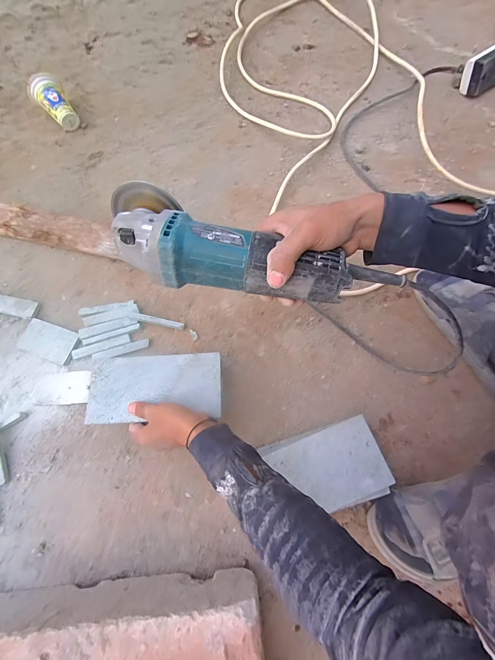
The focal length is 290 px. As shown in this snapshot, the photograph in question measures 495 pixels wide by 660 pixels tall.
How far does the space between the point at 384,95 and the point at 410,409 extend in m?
0.669

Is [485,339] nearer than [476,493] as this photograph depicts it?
No

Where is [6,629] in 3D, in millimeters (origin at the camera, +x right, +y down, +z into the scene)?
(-280, 347, 337)

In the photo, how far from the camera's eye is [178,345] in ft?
1.694

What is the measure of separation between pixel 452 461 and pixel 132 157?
83.0 cm

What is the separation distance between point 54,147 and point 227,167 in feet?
1.272

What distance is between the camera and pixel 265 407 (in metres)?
0.483

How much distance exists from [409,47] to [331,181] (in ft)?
1.384

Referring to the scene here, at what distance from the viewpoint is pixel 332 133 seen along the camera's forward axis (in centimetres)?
59.3

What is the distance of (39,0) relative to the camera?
77.8 centimetres

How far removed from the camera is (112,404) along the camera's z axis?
43.4 centimetres

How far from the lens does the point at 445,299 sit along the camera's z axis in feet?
1.575

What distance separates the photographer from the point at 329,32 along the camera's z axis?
70.0 cm

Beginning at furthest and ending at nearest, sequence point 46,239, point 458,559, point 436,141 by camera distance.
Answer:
point 436,141
point 46,239
point 458,559

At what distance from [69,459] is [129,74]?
33.13 inches

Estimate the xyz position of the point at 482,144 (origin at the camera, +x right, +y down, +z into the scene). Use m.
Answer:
(0.493, -0.389, 0.610)

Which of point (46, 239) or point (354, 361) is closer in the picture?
point (354, 361)

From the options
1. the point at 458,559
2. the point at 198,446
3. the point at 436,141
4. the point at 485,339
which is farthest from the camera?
the point at 436,141

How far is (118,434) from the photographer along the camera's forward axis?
0.476 metres

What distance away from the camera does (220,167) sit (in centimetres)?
61.5

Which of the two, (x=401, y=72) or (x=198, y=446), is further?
(x=401, y=72)

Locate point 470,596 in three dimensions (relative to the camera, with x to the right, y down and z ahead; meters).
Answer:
(0.104, 0.125, 0.136)

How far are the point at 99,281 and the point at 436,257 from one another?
537 millimetres
